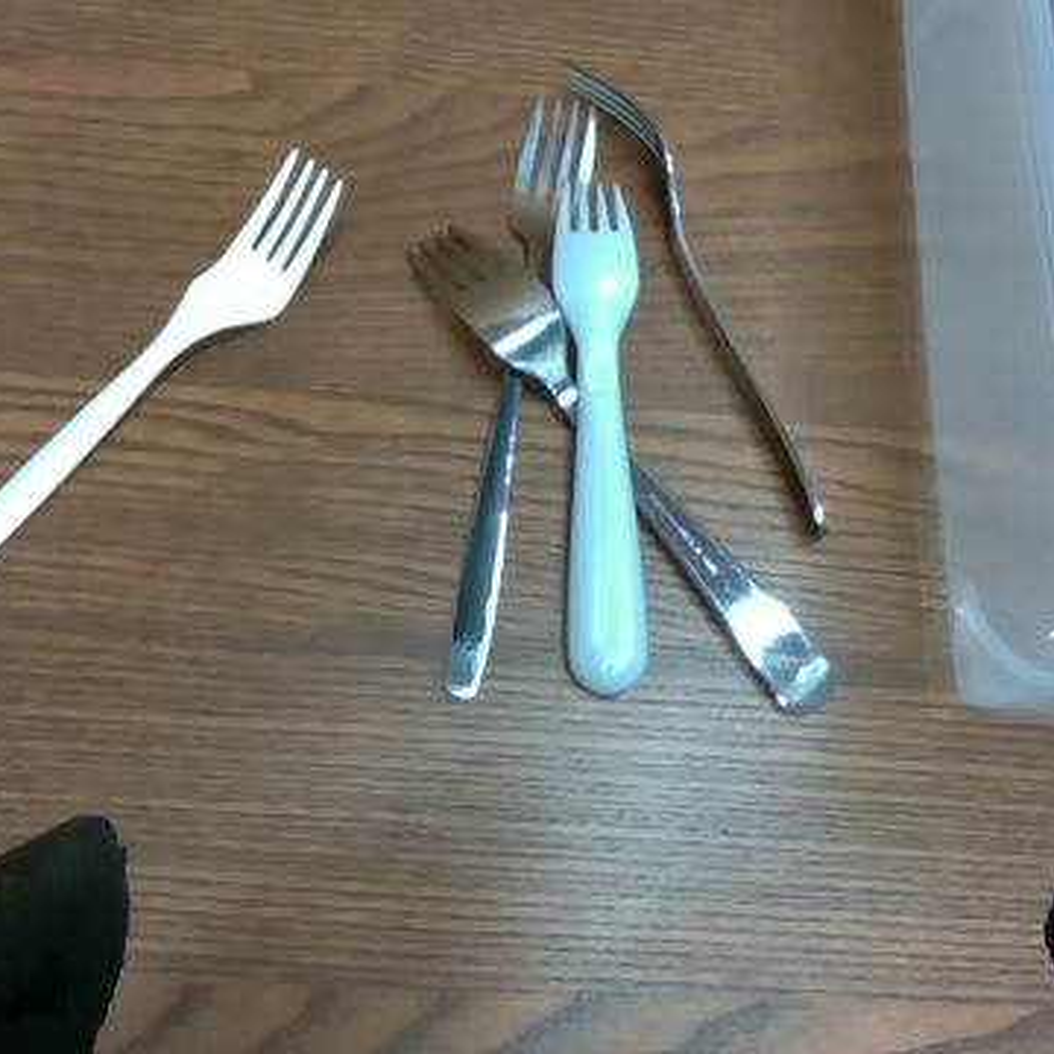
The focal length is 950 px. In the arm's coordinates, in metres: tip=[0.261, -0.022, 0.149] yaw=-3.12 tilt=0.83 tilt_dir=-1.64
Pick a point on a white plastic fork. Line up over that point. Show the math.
White plastic fork: at (595, 244)
Spot straight below the gripper: (525, 882)
Gap right in the picture ≈ 0.015 m
Gap up in the picture ≈ 0.180 m
Picture right, in the arm's axes = (cos(yaw), sin(yaw)) = (cos(-3.12), sin(-3.12)) = (-1.000, -0.022)
Picture up, in the arm's axes = (-sin(yaw), cos(yaw)) = (0.022, -1.000)
Move = gap right × picture right + gap up × picture up = 0.015 × (-1.000, -0.022) + 0.180 × (0.022, -1.000) = (-0.011, -0.180) m
Target = tip + move = (0.261, -0.022) + (-0.011, -0.180) = (0.250, -0.202) m
Distance to move = √((-0.011)² + (-0.180)²) = 0.180 m
Lined up before the move (within 0.02 m)? 0.180 ≥ 0.02, so no
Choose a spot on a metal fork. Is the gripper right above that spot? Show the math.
Metal fork: at (581, 83)
Spot straight below the gripper: (525, 882)
Gap right in the picture ≈ 0.011 m
Gap up in the picture ≈ 0.264 m
Picture right, in the arm's axes = (cos(yaw), sin(yaw)) = (cos(-3.12), sin(-3.12)) = (-1.000, -0.022)
Picture up, in the arm's axes = (-sin(yaw), cos(yaw)) = (0.022, -1.000)
Move = gap right × picture right + gap up × picture up = 0.011 × (-1.000, -0.022) + 0.264 × (0.022, -1.000) = (-0.005, -0.264) m
Target = tip + move = (0.261, -0.022) + (-0.005, -0.264) = (0.256, -0.286) m
Distance to move = √((-0.005)² + (-0.264)²) = 0.264 m
Lined up (within 0.02 m)? 0.264 ≥ 0.02, so no
